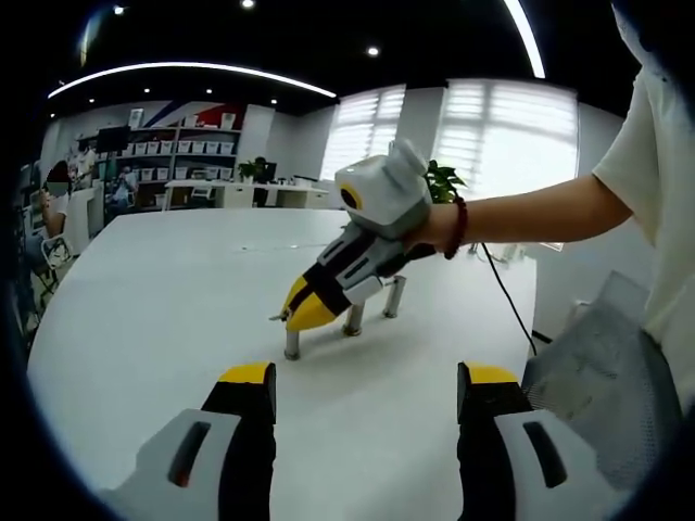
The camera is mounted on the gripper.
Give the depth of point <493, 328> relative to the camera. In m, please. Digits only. 0.37
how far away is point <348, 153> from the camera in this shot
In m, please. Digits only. 3.75
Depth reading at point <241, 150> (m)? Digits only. 4.12
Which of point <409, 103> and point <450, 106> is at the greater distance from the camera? point <409, 103>
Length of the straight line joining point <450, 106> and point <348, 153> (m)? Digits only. 2.02
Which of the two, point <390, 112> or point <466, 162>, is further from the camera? point <390, 112>
